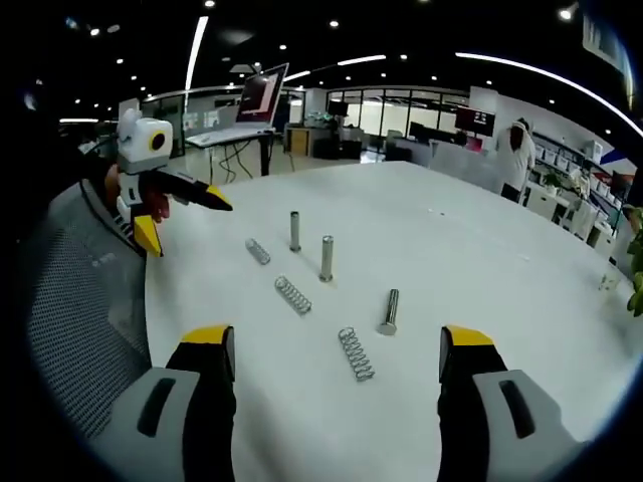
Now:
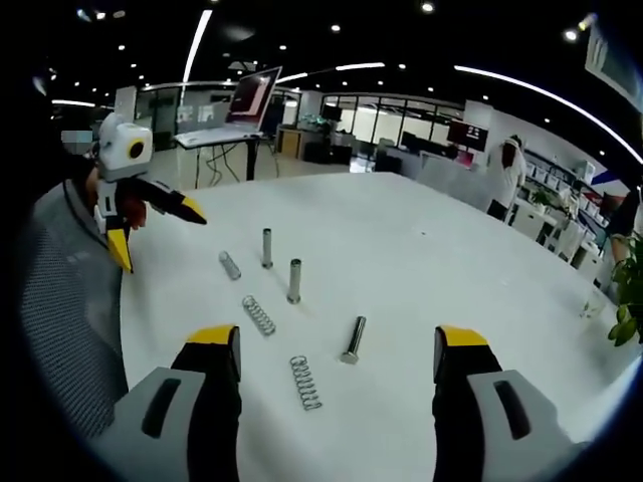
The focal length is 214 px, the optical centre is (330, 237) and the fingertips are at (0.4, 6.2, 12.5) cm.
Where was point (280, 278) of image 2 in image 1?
[309, 260]
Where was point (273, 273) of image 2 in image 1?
[302, 256]
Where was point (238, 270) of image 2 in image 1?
[267, 255]
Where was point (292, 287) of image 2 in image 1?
[324, 266]
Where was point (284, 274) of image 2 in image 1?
[314, 256]
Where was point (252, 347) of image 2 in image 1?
[288, 327]
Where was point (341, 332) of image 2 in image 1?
[377, 305]
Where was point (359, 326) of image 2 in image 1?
[393, 298]
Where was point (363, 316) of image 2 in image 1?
[396, 289]
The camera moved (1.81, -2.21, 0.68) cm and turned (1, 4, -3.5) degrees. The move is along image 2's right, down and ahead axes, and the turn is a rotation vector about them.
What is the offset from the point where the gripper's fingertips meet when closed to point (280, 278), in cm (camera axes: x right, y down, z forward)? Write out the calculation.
Match in image 1: (309, 260)
Lens distortion: too large to triangulate
Depth by eye: about 27.7 cm
Right of the camera: about -6.6 cm
Down from the camera: about 5.6 cm
Offset = (right, down, depth) - fingertips = (-6.6, 5.6, 27.7) - (0.4, 6.2, 12.5) = (-7.0, -0.6, 15.2) cm
If I closed now, would that point be between the fingertips? no
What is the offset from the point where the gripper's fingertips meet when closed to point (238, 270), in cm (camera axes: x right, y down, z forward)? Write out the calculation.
Match in image 1: (267, 255)
Lens distortion: too large to triangulate
Depth by eye: about 26.5 cm
Right of the camera: about -12.3 cm
Down from the camera: about 4.5 cm
Offset = (right, down, depth) - fingertips = (-12.3, 4.5, 26.5) - (0.4, 6.2, 12.5) = (-12.7, -1.7, 14.0) cm
If I closed now, would that point be between the fingertips? no
